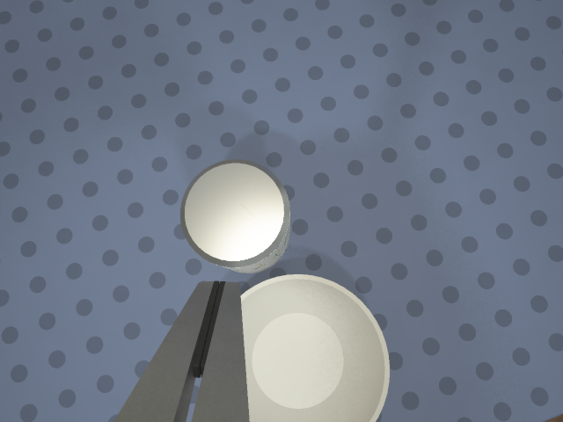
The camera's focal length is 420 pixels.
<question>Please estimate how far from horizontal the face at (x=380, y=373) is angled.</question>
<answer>~51 deg</answer>
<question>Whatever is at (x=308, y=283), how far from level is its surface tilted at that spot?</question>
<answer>~50 deg</answer>
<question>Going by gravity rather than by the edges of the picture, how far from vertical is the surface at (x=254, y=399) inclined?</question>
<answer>~47 deg</answer>
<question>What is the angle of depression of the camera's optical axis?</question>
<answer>~79 deg</answer>
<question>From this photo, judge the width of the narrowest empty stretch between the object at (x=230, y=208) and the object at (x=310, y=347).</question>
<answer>~10 mm</answer>
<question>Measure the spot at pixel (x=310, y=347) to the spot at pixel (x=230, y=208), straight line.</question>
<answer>~155 mm</answer>
